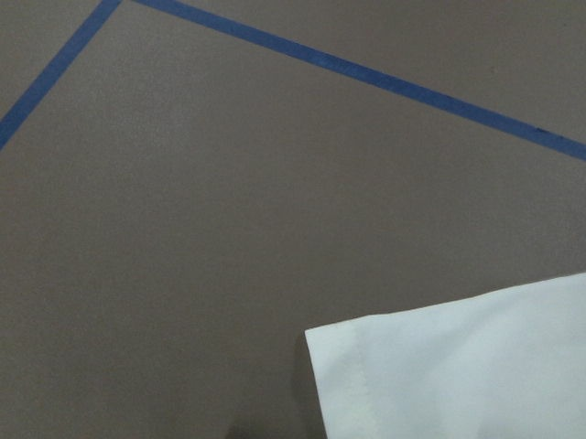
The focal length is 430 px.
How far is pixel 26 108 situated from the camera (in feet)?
0.68

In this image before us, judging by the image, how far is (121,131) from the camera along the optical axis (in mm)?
204

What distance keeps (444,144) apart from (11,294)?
20.3 cm

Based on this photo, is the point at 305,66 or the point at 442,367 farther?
the point at 305,66

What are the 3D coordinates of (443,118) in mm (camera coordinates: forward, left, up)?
(214, -75, 52)

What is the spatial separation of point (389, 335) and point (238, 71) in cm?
14.9

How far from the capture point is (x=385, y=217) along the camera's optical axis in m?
0.19

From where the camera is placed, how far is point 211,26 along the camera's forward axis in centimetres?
23.1

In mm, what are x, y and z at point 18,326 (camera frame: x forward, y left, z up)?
(168, 109, -42)

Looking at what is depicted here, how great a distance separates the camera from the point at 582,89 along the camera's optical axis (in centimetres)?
22.4

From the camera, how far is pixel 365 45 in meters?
0.23

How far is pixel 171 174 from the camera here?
19.6 centimetres

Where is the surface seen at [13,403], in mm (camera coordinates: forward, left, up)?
(157, 104, -68)

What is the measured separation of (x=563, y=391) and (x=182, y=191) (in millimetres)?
176

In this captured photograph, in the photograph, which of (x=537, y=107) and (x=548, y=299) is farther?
(x=537, y=107)

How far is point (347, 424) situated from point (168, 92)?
0.17 metres

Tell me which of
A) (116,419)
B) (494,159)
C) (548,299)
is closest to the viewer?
(116,419)

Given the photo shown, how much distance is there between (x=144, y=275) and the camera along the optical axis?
0.583 ft

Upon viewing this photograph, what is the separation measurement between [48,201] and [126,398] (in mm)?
93

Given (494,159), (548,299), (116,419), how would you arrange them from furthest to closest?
(494,159) → (548,299) → (116,419)

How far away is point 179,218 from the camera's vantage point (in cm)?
18.8

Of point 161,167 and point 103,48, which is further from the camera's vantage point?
point 103,48

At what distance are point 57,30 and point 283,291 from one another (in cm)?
18.6
